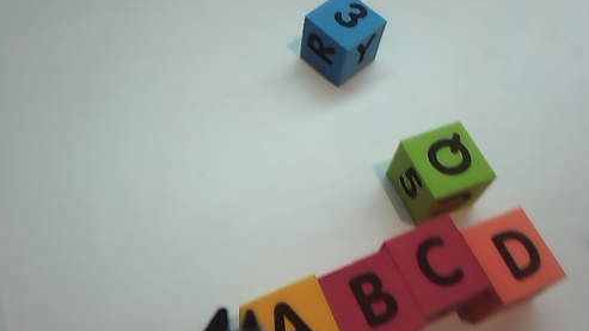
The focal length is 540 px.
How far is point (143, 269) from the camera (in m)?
0.381
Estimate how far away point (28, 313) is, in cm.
35.9
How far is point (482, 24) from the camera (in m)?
0.535
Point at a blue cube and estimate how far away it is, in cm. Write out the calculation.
Pixel: (342, 29)
Opposite edges: (315, 69), (365, 5)
Span in pixels = √((365 - 315)² + (69 - 5)²) = 81 px
Actual span ≈ 7.0 cm
Distance = focal length · actual span / span in pixels = 540 · 7.0 / 81 = 46.7 cm
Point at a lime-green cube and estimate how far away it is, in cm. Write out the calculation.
Pixel: (440, 171)
Opposite edges: (398, 194), (477, 147)
Span in pixels = √((477 - 398)² + (194 - 147)²) = 92 px
Actual span ≈ 6.9 cm
Distance = focal length · actual span / span in pixels = 540 · 6.9 / 92 = 40.5 cm
